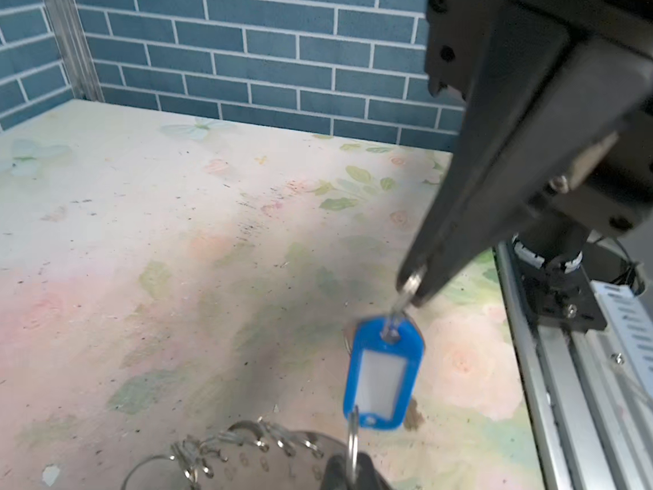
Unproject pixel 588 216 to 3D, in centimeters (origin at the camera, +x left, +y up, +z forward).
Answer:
(-10.3, 1.0, 14.5)

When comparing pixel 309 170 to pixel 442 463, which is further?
pixel 309 170

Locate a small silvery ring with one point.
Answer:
(352,434)

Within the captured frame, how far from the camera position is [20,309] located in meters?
0.344

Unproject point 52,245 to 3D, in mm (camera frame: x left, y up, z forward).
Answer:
(280, 0, 411)

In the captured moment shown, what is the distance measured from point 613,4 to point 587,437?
27.9 cm

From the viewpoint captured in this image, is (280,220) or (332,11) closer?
(280,220)

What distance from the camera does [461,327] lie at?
345 millimetres

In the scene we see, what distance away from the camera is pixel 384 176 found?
1.813 feet

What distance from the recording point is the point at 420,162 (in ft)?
1.942

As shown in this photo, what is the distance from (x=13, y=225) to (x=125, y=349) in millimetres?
232

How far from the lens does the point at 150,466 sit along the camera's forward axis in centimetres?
24.9

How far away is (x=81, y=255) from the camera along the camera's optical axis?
40.0 centimetres

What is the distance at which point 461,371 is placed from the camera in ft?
1.015

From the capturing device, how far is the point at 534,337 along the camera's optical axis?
0.347 meters

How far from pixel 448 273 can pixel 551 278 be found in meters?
0.330

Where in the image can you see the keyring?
[385,374]

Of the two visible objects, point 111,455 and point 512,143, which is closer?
point 512,143

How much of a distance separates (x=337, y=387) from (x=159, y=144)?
0.468m
